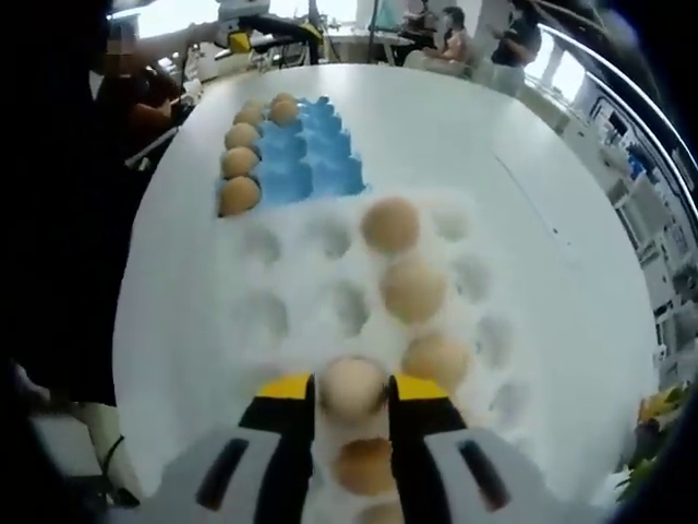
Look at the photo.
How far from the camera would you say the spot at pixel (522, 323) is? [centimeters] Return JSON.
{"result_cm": 16.8}

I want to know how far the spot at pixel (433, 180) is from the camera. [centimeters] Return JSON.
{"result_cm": 23.9}

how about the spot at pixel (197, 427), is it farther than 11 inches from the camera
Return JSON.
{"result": false}

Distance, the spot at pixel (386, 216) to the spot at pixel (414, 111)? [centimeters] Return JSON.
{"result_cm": 31.2}

